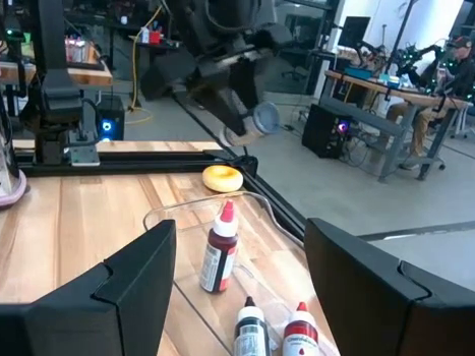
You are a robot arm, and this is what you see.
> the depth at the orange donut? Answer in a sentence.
The range from the camera to the orange donut is 66.2 cm.
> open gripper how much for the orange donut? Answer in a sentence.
The span of the orange donut from edge to edge is 8.0 cm.
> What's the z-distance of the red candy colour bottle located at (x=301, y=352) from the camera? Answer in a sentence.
Along the camera's viewing axis, the red candy colour bottle located at (x=301, y=352) is 31.7 cm out.
